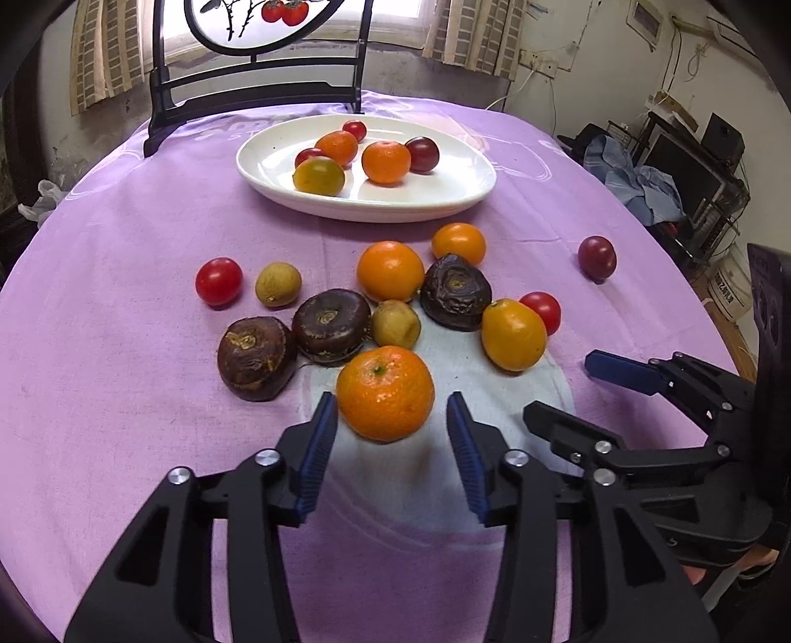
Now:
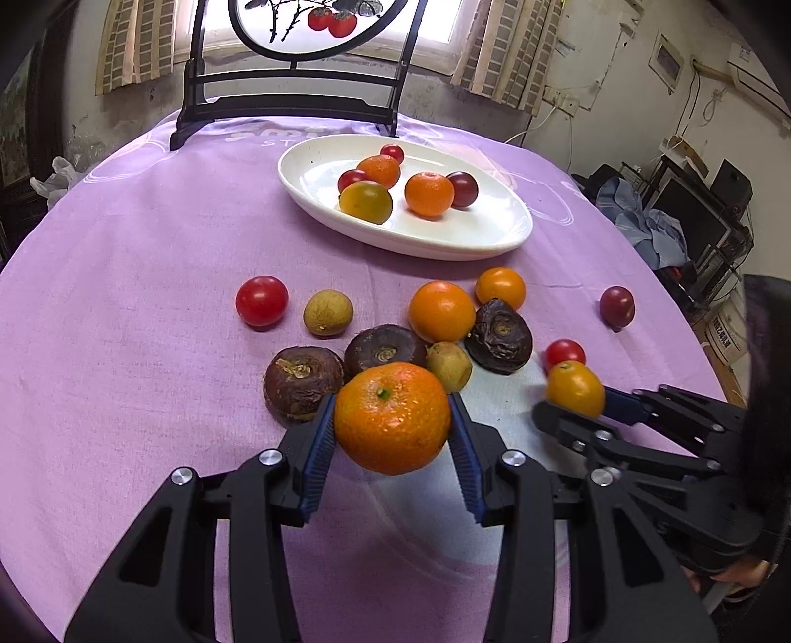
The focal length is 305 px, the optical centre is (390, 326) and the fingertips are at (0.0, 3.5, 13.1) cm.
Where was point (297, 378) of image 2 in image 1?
[243, 348]
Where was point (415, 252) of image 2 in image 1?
[371, 218]
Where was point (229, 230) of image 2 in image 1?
[196, 222]
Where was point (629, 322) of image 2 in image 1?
[611, 272]
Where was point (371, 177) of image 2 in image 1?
[325, 154]
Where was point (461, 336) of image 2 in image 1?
[409, 293]
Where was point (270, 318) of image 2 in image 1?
[226, 296]
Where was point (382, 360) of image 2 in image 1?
[324, 323]
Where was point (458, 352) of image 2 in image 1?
[401, 309]
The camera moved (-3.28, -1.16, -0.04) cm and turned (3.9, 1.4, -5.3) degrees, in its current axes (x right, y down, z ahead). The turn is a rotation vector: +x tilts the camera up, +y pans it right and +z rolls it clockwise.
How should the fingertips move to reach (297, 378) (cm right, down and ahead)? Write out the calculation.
Match in image 1: (243, 348)
Lens distortion: too large to triangulate
Depth ≈ 13.0 cm
Right of the camera ≈ -4.2 cm
Down from the camera ≈ 2.3 cm
Offset = (right, down, depth) - fingertips = (-4.2, 2.3, 13.0) - (0.0, 3.5, 13.1) = (-4.2, -1.2, -0.1) cm
Between the fingers? maybe
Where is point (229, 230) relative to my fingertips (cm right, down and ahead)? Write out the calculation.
Match in image 1: (196, 222)
Lens distortion: too large to triangulate
Depth ≈ 21.1 cm
Right of the camera ≈ -13.0 cm
Down from the camera ≈ -7.7 cm
Offset = (right, down, depth) - fingertips = (-13.0, -7.7, 21.1) - (0.0, 3.5, 13.1) = (-13.0, -11.2, 8.0) cm
Between the fingers? no
